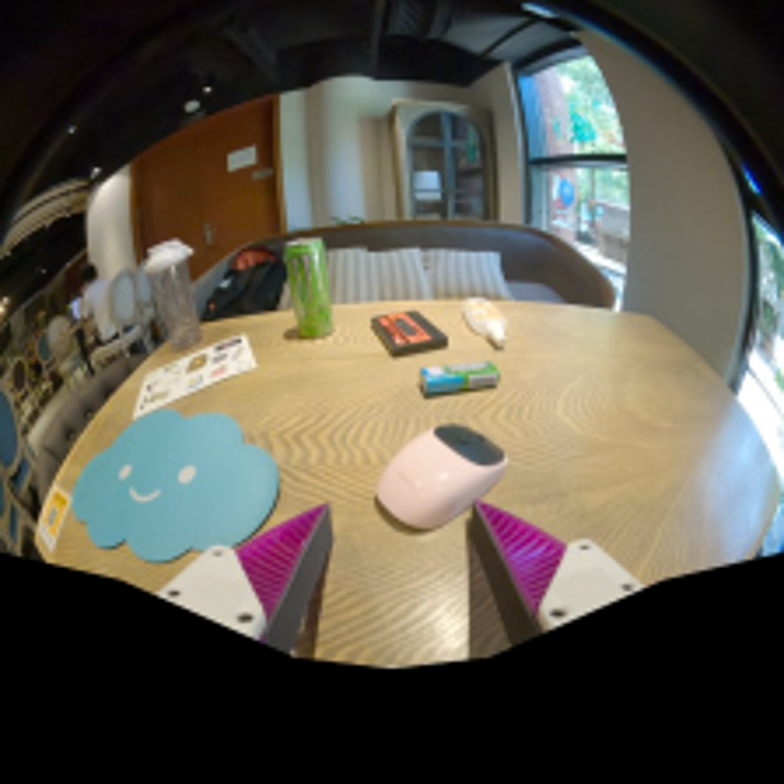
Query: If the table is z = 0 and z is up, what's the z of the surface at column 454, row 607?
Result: It's 0.000 m up.
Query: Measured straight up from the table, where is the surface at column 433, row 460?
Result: It's 0.032 m up.
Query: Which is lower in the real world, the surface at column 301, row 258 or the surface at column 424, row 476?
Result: The surface at column 424, row 476 is lower.
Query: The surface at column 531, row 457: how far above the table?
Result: It's 0.000 m up.
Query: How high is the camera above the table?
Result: It's 0.190 m up.
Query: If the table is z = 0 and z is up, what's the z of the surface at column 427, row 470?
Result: It's 0.031 m up.
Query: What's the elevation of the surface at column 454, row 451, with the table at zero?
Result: Its height is 0.032 m.
